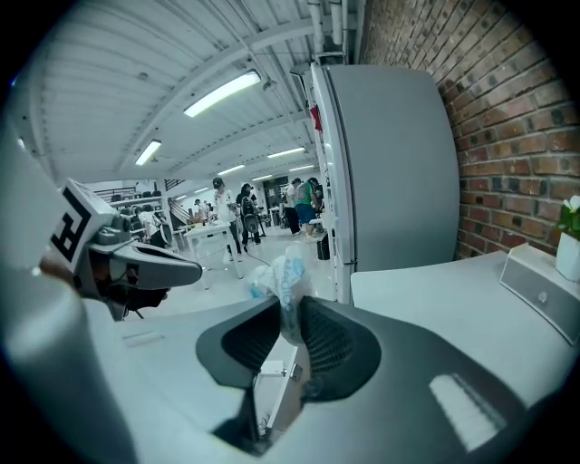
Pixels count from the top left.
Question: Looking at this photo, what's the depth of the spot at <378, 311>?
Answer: About 209 millimeters.

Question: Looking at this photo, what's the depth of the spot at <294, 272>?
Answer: About 103 millimeters.

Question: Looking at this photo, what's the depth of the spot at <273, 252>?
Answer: About 2660 millimeters.

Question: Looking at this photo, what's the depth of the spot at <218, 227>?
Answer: About 1615 millimeters.

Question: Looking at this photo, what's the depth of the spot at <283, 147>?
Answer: About 3644 millimeters.

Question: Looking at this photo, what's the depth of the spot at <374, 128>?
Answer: About 368 millimeters.

